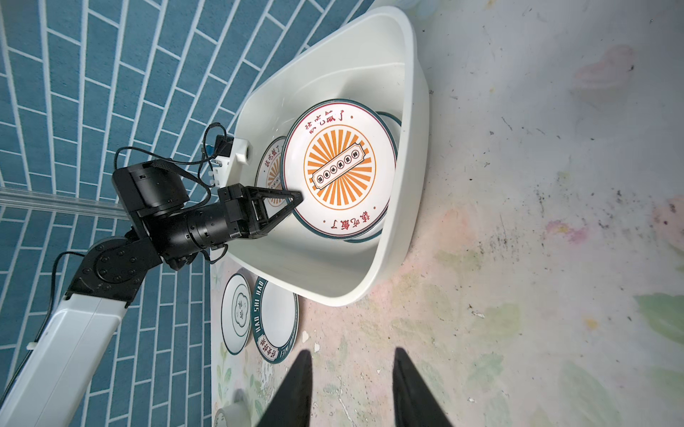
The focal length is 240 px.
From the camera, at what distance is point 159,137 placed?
57.4 centimetres

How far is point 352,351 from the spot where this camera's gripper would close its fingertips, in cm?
28.5

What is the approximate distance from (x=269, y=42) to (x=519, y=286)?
53.6 centimetres

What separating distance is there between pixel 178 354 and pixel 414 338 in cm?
76.5

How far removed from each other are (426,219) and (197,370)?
82.7 cm

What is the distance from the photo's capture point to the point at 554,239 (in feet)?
0.698

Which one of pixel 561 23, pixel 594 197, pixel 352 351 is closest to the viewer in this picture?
pixel 594 197

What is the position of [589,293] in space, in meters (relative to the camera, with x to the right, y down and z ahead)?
(0.195, 0.053, 0.194)

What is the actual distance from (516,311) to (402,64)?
0.313 meters

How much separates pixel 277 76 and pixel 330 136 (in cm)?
19.1

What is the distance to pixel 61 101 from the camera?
0.454m

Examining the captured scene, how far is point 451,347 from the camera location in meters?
0.260

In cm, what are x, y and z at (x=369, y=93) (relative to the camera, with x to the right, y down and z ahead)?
(3.6, -19.5, 38.5)

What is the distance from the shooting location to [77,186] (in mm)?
642

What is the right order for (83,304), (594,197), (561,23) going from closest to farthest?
1. (594,197)
2. (561,23)
3. (83,304)

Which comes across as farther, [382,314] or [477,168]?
[382,314]

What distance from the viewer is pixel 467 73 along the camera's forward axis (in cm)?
28.5

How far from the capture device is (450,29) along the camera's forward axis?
0.308m

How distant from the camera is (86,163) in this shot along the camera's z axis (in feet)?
1.933

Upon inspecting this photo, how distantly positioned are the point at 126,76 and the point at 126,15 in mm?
110

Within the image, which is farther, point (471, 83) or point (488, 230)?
point (471, 83)

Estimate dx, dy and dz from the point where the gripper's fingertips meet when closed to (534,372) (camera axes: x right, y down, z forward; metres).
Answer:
(0.164, 0.072, 0.116)

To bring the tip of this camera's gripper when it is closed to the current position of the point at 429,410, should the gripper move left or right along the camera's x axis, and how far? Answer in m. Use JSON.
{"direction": "right", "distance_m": 0.023}

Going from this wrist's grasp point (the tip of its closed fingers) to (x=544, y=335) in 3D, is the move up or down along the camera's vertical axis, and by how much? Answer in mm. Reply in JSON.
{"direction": "down", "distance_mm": 41}

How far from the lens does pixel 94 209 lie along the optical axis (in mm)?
706

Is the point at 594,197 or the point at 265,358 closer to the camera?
the point at 594,197

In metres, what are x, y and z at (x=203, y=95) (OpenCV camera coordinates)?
(-0.306, -0.255, 0.509)
